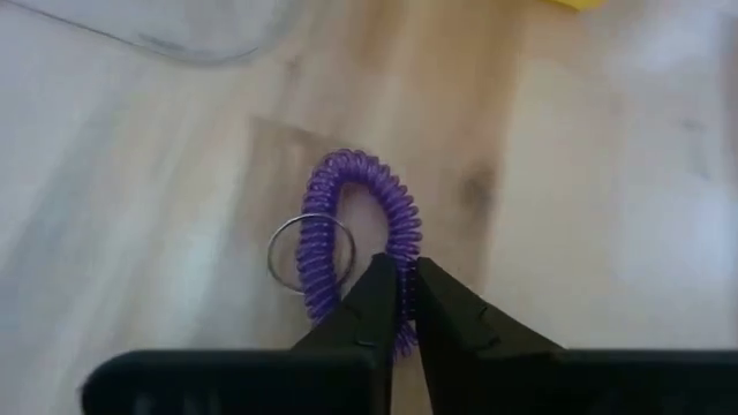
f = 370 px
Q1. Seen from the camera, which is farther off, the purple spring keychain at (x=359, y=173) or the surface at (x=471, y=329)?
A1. the purple spring keychain at (x=359, y=173)

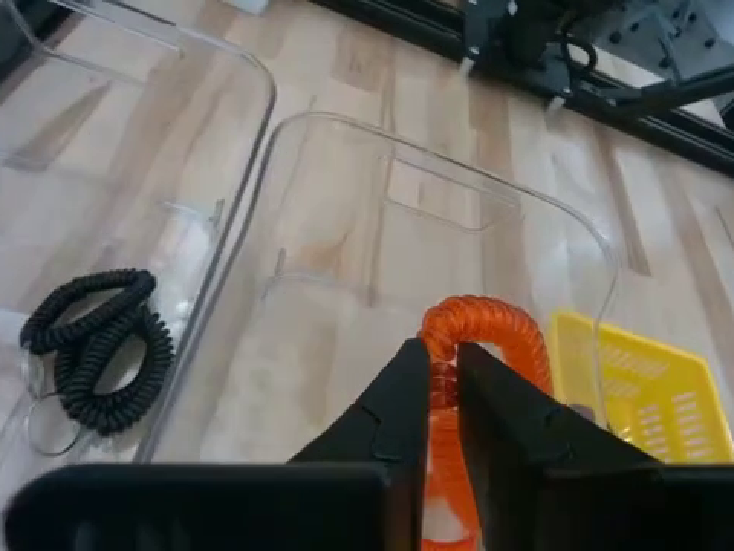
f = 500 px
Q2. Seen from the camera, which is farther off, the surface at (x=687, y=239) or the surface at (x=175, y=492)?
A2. the surface at (x=687, y=239)

